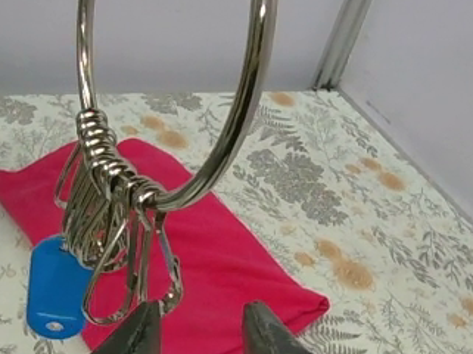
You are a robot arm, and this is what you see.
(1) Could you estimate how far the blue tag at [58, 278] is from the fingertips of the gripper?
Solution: 7.1 cm.
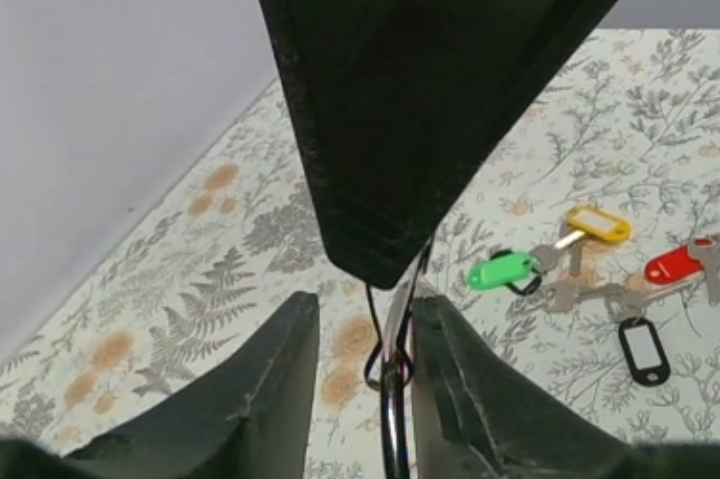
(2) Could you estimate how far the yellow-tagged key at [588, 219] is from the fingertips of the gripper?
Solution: 40.6 cm.
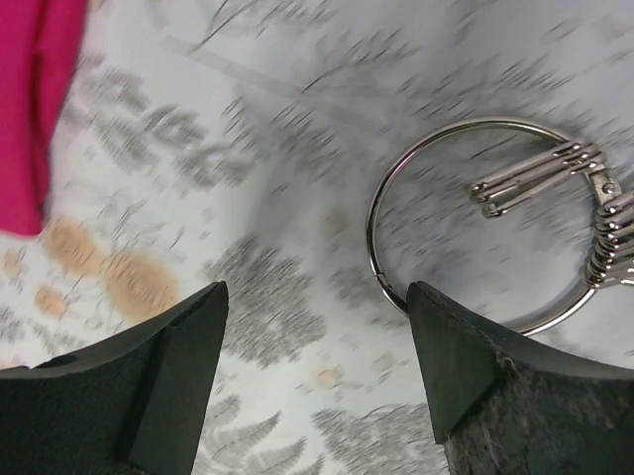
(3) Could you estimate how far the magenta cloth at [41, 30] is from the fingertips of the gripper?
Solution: 14.2 cm.
